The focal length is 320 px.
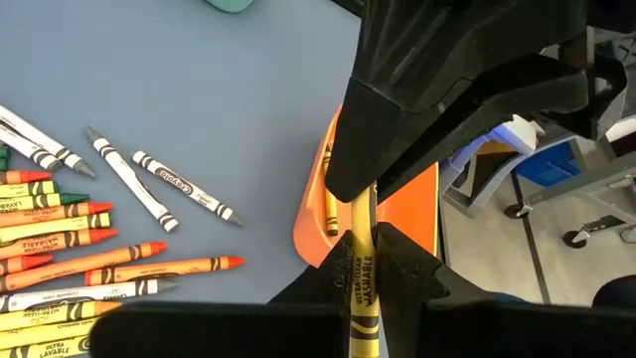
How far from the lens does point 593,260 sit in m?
2.141

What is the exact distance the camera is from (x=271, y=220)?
256 mm

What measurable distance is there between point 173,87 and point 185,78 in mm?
15

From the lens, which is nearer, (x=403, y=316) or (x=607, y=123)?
(x=403, y=316)

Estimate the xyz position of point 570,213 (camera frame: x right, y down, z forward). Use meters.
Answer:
(1.784, 0.222, 2.273)

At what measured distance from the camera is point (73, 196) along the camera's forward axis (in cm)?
19.3

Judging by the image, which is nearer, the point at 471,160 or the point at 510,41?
the point at 510,41

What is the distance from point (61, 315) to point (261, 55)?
268 millimetres

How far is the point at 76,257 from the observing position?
0.184 metres

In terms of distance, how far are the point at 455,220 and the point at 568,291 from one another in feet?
2.971

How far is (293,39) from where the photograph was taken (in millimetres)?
365

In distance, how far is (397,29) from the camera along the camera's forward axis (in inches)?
3.60

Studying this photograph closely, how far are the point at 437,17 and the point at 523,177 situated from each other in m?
2.456

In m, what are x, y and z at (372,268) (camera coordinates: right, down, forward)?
(0.014, 0.024, 0.090)

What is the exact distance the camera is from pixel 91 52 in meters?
0.242

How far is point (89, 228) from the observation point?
19.0 cm

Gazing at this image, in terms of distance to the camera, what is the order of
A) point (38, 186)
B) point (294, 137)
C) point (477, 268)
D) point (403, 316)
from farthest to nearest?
point (477, 268)
point (294, 137)
point (38, 186)
point (403, 316)
